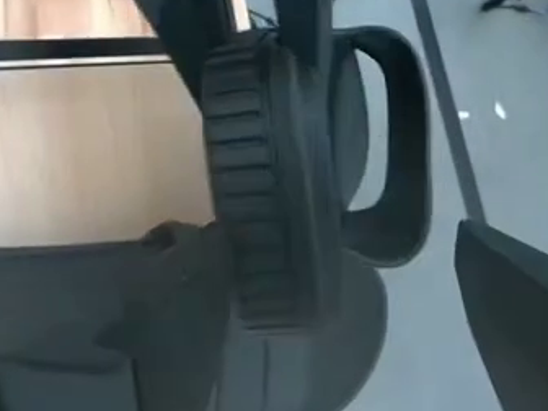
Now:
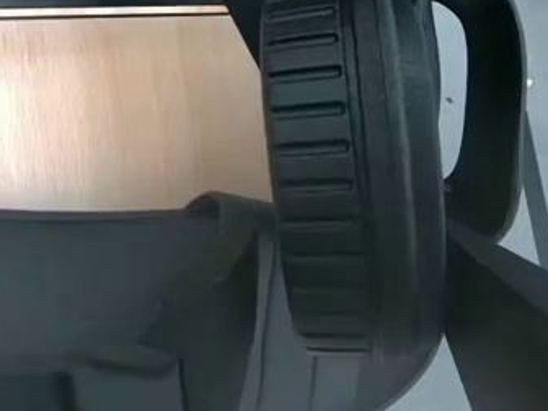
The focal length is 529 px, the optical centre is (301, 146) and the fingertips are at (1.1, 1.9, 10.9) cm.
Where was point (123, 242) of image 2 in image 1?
[84, 271]
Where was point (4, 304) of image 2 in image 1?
out of view
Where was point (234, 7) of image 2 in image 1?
[178, 63]
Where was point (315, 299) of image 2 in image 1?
[251, 286]
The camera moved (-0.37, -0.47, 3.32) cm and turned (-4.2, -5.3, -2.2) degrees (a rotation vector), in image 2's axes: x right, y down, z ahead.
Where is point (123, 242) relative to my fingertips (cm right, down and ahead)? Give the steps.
In image 1: (84, 271)
Lens distortion: small
Corrected for the turn = (84, 271) rotated by (4.2, 5.3, 2.2) degrees = (138, 220)
Shift in y = 220 - 242 = -22 px
Pixels from centre = 220 - 146 = 74 px
Depth = (focal length × move down - pixels from centre × move ahead) / shift = (529 × (-0.47) - 74 × 3.32) / (-22) = (-248.63 - 245.68) / (-22) = -494.31 / (-22) = 22.5 cm
Right of the camera = (x - centre x) × depth / focal length = (123 - 301) × 22.5 / 529 = -7.6 cm
Down from the camera = (y - centre y) × depth / focal length = (242 - 146) × 22.5 / 529 = 4.1 cm
Offset = (right, down, depth) - fingertips = (-7.6, 4.1, 22.5) - (1.1, 1.9, 10.9) = (-8.7, 2.2, 11.6) cm
Would the fingertips close on that exact spot? no
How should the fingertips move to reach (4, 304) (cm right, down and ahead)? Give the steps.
In image 1: out of view, so can't triangulate
Depth ≈ 21.6 cm
Right of the camera ≈ -12.3 cm
Down from the camera ≈ 6.5 cm
Offset = (right, down, depth) - fingertips = (-12.3, 6.5, 21.6) - (1.1, 1.9, 10.9) = (-13.4, 4.6, 10.7) cm
Would the fingertips close on that exact spot? no
